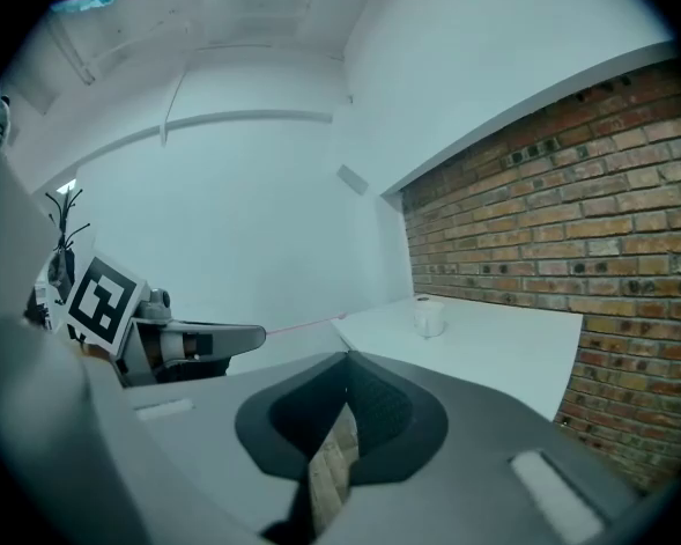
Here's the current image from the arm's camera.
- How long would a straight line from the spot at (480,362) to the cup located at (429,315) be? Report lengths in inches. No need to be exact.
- about 8 inches
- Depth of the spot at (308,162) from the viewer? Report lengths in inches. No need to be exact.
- about 41 inches
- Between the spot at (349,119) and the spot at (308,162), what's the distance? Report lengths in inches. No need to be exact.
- about 20 inches
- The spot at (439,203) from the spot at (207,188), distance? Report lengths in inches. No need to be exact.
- about 52 inches
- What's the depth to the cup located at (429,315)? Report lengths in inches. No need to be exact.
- about 18 inches
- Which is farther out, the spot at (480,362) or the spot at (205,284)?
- the spot at (205,284)
